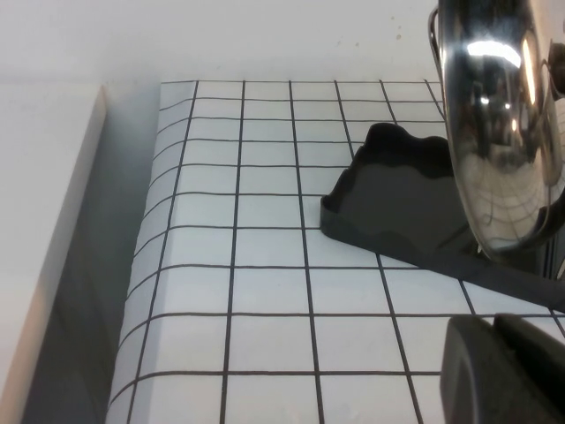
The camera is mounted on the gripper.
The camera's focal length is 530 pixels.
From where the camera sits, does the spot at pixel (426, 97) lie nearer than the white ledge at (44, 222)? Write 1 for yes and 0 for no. 0
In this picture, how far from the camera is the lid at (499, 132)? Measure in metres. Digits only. 0.273
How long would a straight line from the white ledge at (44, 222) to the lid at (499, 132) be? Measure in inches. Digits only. 13.3
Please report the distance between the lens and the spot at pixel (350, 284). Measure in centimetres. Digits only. 35.7
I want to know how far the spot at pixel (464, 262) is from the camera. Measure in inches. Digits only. 14.0
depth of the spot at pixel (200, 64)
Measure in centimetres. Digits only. 59.8
